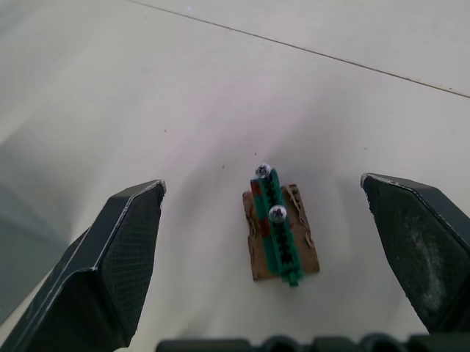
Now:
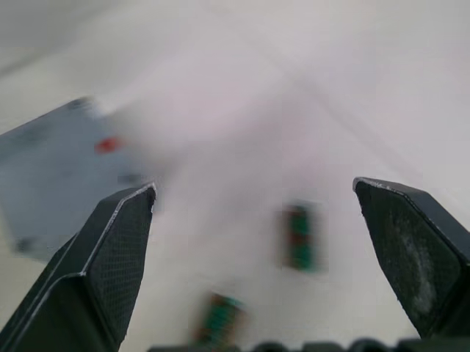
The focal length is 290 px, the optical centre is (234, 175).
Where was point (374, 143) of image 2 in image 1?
[320, 69]
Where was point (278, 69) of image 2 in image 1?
[183, 34]
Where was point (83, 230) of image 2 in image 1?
on the gripper
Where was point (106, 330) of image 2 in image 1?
on the gripper
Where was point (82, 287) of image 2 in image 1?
on the gripper
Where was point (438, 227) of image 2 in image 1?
on the gripper
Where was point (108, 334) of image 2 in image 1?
on the gripper
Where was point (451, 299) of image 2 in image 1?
on the gripper
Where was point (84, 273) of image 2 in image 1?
on the gripper
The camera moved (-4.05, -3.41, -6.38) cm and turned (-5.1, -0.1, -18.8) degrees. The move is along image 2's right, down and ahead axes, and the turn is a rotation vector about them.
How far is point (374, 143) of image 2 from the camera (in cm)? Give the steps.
Same point in image 1: (320, 69)
Lens distortion: small
Without the rotation = (320, 69) rotated by (5.1, 0.1, 18.8) degrees = (358, 74)
Shift in y = 74 - 143 = -69 px
Pixels from centre = 74 - 175 = -101 px
Depth = (focal length * move down - pixels from centre * move ahead) / shift = (290 * (-3.41) - (-101) * (-6.38)) / (-69) = (-988.9 - 644.38) / (-69) = -1633.28 / (-69) = 23.7 cm
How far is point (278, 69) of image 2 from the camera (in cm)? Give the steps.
Same point in image 1: (183, 34)
Lens distortion: small
Without the rotation = (183, 34) rotated by (5.1, 0.1, 18.8) degrees = (236, -9)
Shift in y = -9 - 69 = -78 px
Pixels from centre = -9 - 175 = -184 px
Depth = (focal length * move down - pixels from centre * move ahead) / shift = (290 * (-3.41) - (-184) * (-6.38)) / (-78) = (-988.9 - 1173.92) / (-78) = -2162.82 / (-78) = 27.7 cm
